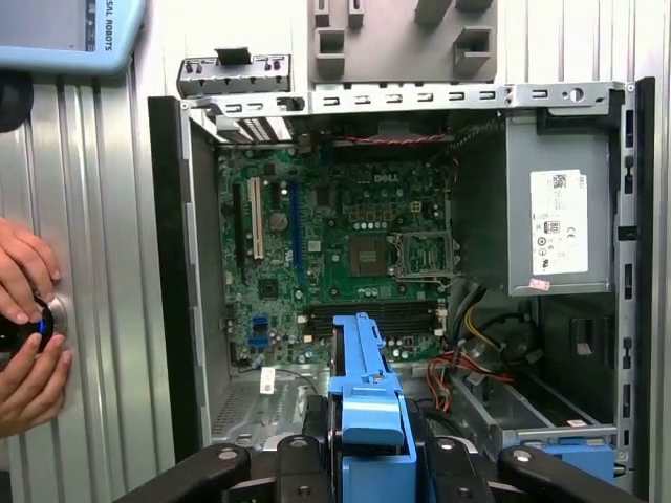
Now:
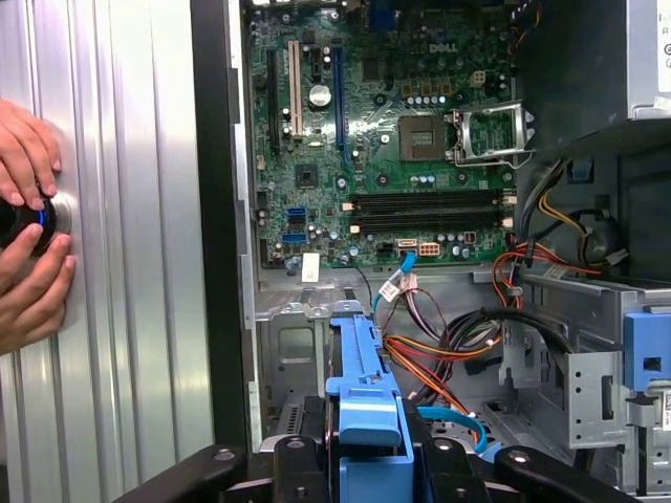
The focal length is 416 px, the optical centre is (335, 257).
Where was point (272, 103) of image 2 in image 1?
[238, 227]
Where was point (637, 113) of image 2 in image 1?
[516, 291]
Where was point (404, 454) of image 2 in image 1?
on the gripper
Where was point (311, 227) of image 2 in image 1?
[272, 334]
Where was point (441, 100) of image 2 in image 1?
[384, 225]
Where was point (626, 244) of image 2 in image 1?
[542, 346]
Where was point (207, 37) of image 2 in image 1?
[169, 243]
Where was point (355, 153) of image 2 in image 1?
[310, 269]
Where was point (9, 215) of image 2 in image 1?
[14, 332]
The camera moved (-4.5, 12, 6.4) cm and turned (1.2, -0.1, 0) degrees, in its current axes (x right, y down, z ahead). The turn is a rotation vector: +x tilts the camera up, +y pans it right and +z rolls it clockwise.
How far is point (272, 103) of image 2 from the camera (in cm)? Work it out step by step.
In image 1: (238, 227)
Lens distortion: small
Corrected for the turn = (238, 227) rotated by (-1.2, 0.1, 0) degrees = (239, 236)
Shift in y = 236 − 103 = 133 px
Pixels from centre = 236 − 257 = -21 px
Depth = (focal length × move down − pixels from centre × move ahead) / shift = (416 × 12 − (-21) × 6.4) / 133 = (4992 − (-134.4)) / 133 = 5126.4 / 133 = 38.5 cm
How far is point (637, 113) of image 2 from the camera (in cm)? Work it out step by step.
In image 1: (516, 291)
Lens distortion: small
Corrected for the turn = (516, 291) rotated by (-1.2, 0.1, 0) degrees = (517, 300)
Shift in y = 300 − 113 = 187 px
Pixels from centre = 300 − 257 = 43 px
Depth = (focal length × move down − pixels from centre × move ahead) / shift = (416 × 12 − 43 × 6.4) / 187 = (4992 − 275.2) / 187 = 4716.8 / 187 = 25.2 cm
